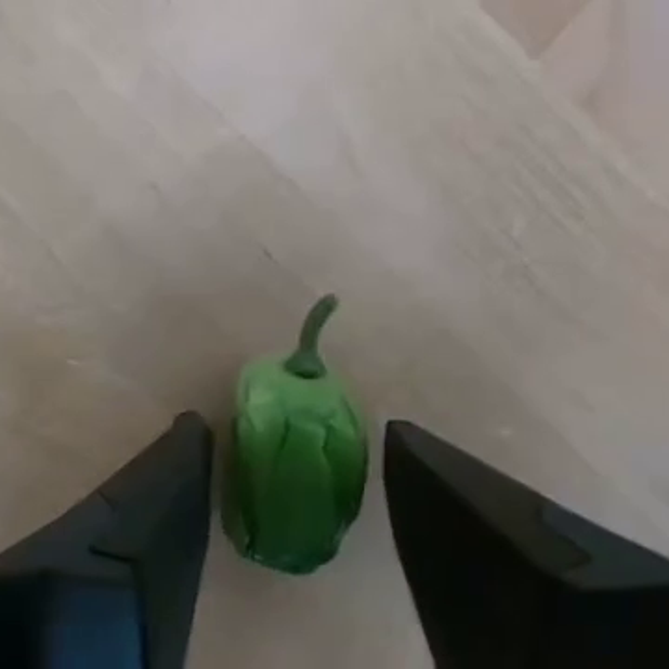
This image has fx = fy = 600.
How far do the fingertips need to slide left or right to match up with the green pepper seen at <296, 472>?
3 millimetres left
